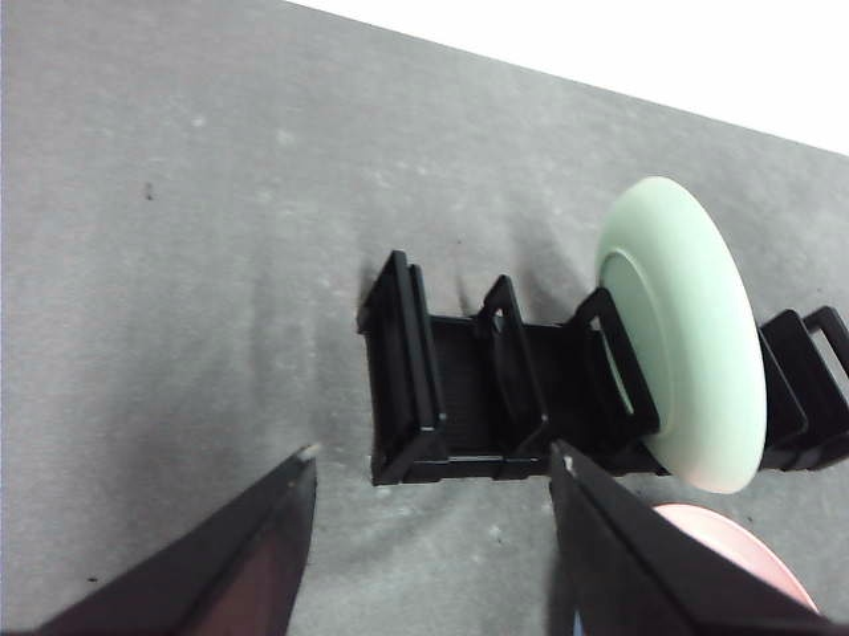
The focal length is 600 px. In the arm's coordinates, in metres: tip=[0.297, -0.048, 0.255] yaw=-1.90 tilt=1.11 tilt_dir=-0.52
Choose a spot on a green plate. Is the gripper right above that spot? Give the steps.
Green plate: pixel (683, 331)
Spot straight below the gripper: below the image
Offset right in the image ≈ 0.160 m
Offset up in the image ≈ 0.137 m
Image right, in the arm's axes = (cos(yaw), sin(yaw)) = (cos(-1.90), sin(-1.90)) = (-0.323, -0.946)
Image up, in the arm's axes = (-sin(yaw), cos(yaw)) = (0.946, -0.323)
Move = offset right × image right + offset up × image up = 0.160 × (-0.323, -0.946) + 0.137 × (0.946, -0.323) = (0.078, -0.196) m
Goal = tip + move = (0.297, -0.048) + (0.078, -0.196) = (0.375, -0.244) m
Distance to move = √(0.078² + (-0.196)²) = 0.211 m
Lined up (within 0.02 m)? 0.211 ≥ 0.02, so no
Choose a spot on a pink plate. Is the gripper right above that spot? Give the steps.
Pink plate: pixel (724, 535)
Spot straight below the gripper: below the image
Offset right in the image ≈ 0.284 m
Offset up in the image ≈ 0.098 m
Image right, in the arm's axes = (cos(yaw), sin(yaw)) = (cos(-1.90), sin(-1.90)) = (-0.323, -0.946)
Image up, in the arm's axes = (-sin(yaw), cos(yaw)) = (0.946, -0.323)
Move = offset right × image right + offset up × image up = 0.284 × (-0.323, -0.946) + 0.098 × (0.946, -0.323) = (0.001, -0.300) m
Goal = tip + move = (0.297, -0.048) + (0.001, -0.300) = (0.298, -0.348) m
Distance to move = √(0.001² + (-0.300)²) = 0.300 m
Lined up (within 0.02 m)? 0.300 ≥ 0.02, so no
